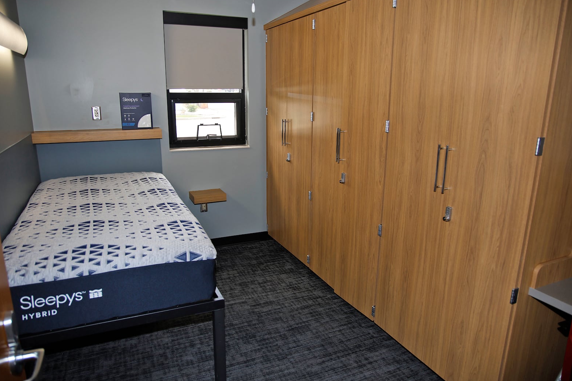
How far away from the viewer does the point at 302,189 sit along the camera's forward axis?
350 centimetres

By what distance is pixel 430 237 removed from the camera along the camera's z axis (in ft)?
6.98

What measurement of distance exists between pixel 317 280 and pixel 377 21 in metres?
2.12

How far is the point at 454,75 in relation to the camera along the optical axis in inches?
75.1

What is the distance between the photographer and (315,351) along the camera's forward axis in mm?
2448

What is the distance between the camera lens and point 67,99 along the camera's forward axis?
336cm

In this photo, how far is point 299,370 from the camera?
2.29 metres

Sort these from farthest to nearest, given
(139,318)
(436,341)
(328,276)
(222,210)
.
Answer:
(222,210)
(328,276)
(436,341)
(139,318)

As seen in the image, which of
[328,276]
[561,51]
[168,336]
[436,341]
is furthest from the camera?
[328,276]

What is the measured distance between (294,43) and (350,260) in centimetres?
192

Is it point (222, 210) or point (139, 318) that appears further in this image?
point (222, 210)

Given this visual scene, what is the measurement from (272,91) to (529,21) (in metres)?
2.65

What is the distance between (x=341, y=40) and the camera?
273cm

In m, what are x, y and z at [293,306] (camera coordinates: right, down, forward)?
(0.06, 0.90, 2.97)

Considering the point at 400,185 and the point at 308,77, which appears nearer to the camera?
the point at 400,185

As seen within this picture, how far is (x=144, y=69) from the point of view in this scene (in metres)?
3.58

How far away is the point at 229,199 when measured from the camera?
4174mm

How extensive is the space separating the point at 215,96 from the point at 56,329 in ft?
9.37

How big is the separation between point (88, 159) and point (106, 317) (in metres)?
2.22

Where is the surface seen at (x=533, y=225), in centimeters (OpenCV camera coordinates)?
(107, 15, 166)

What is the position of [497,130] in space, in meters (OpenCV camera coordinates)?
(0.94, -0.27, 1.71)

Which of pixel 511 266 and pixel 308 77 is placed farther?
pixel 308 77

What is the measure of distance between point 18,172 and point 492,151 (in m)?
2.80
